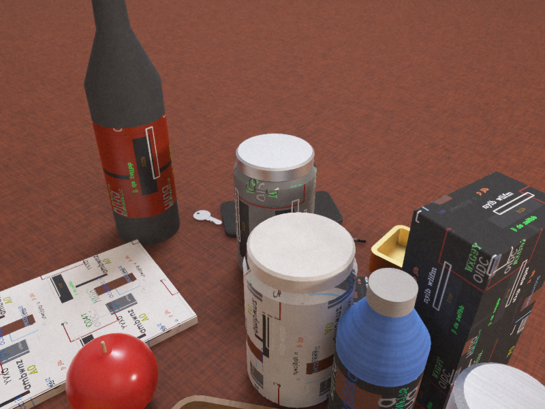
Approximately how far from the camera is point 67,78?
3.402 feet

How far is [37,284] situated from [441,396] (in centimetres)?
39.7

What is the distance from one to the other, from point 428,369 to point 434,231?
0.120m

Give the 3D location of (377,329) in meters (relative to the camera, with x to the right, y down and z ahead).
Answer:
(0.065, 0.077, 0.288)

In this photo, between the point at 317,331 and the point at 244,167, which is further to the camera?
the point at 244,167

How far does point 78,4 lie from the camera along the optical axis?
1.714m

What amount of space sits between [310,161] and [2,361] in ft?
1.057

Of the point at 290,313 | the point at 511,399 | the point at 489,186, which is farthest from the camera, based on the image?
the point at 489,186

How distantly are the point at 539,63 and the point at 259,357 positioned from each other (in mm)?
1126

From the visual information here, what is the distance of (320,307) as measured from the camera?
311 millimetres

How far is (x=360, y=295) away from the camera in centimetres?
48.2

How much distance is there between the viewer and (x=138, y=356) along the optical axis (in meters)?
0.352

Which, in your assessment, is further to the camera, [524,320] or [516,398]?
[524,320]

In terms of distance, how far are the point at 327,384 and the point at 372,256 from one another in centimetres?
17.4

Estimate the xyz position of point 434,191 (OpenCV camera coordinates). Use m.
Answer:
(0.226, -0.018, 0.650)

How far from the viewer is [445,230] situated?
299 mm

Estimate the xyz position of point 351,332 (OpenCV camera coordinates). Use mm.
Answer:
(51, 83, 300)

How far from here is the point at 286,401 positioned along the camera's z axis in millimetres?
368

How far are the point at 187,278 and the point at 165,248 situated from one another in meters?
0.061

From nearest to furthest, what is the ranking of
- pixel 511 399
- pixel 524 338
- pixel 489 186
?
pixel 511 399
pixel 489 186
pixel 524 338

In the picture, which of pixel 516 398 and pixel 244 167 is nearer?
pixel 516 398

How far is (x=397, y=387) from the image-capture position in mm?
296

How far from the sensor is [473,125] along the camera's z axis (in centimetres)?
83.7
